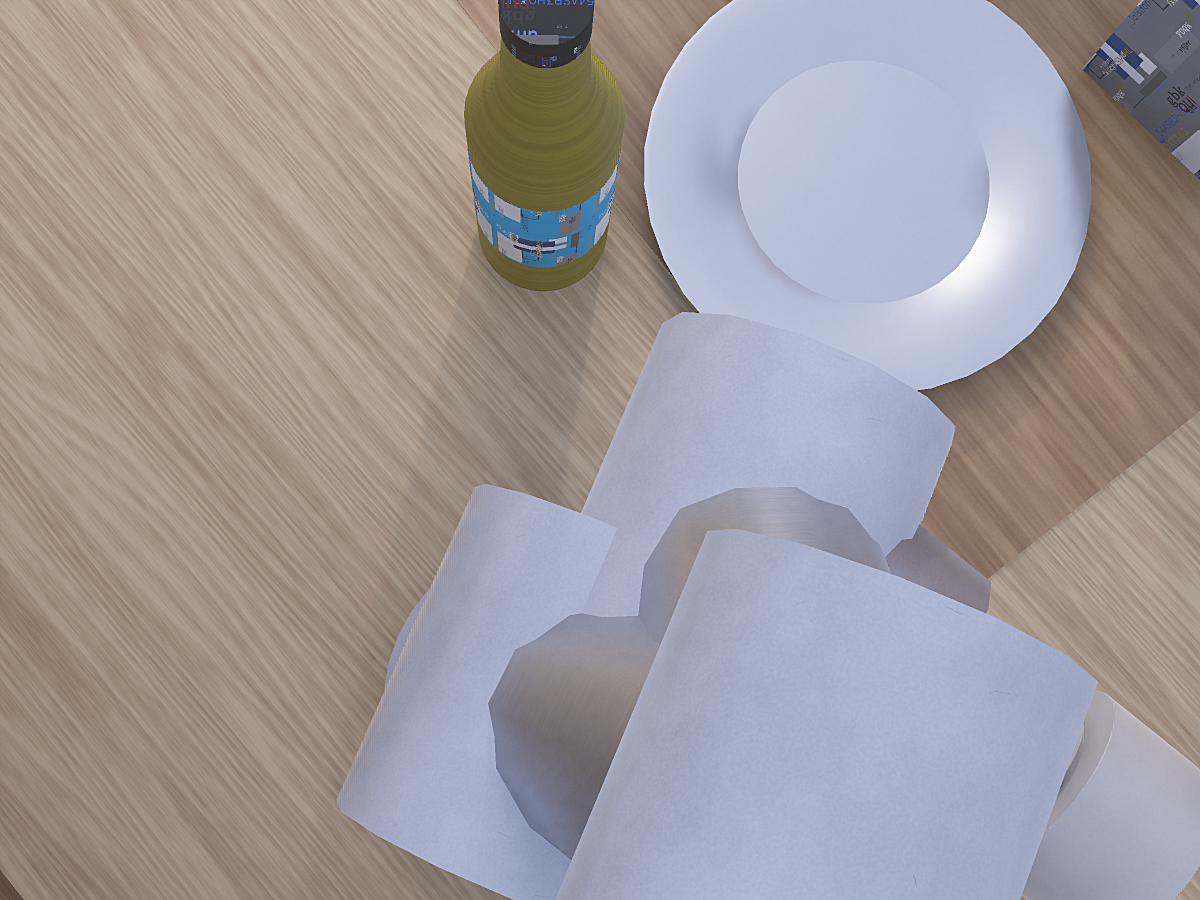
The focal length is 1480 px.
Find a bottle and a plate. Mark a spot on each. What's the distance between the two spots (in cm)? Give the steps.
Bottle: pixel (544, 145), depth ≈ 52.4 cm
Plate: pixel (871, 178), depth ≈ 69.4 cm
Offset in the image plane ≈ 14.8 cm
Depth offset = 69.4 - 52.4 = 17.0 cm
Straight-line distance = √(offset in the image plane² + depth offset²) = √(14.8² + 17.0²) = 22.5 cm
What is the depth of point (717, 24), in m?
0.692
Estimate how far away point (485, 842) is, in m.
0.437
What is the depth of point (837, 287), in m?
0.685
